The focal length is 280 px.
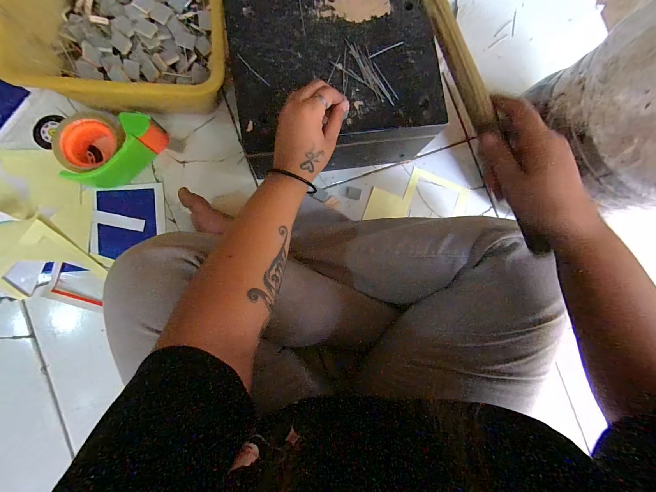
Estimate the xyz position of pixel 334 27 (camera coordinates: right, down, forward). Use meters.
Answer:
(0.009, -0.291, 0.367)

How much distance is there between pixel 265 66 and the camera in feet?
1.162

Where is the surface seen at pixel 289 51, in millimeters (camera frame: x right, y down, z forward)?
(-50, -253, 359)

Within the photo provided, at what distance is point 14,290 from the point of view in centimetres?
43.0

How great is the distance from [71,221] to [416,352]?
1.830ft

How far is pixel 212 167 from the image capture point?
18.71 inches

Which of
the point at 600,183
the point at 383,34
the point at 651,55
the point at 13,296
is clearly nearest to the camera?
the point at 651,55

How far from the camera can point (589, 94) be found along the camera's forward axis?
307 millimetres

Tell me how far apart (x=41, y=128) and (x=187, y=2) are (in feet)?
1.015

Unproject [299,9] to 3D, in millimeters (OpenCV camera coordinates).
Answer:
(-37, -312, 365)

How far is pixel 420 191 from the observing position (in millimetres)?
511

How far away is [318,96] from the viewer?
0.954 feet

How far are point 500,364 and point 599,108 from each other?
0.299 metres

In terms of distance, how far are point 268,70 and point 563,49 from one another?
0.603 m

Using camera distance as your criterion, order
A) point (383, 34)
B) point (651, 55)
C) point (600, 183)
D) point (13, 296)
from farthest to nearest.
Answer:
point (13, 296) → point (383, 34) → point (600, 183) → point (651, 55)

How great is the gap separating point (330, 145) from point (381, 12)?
0.736 ft

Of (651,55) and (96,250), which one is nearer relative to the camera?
(651,55)

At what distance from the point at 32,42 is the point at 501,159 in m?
0.587

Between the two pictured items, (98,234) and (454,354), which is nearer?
(454,354)

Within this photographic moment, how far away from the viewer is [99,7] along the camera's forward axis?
41.6 cm

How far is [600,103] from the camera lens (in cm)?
29.7

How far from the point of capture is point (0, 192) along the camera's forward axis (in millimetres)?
439

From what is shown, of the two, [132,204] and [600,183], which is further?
[132,204]
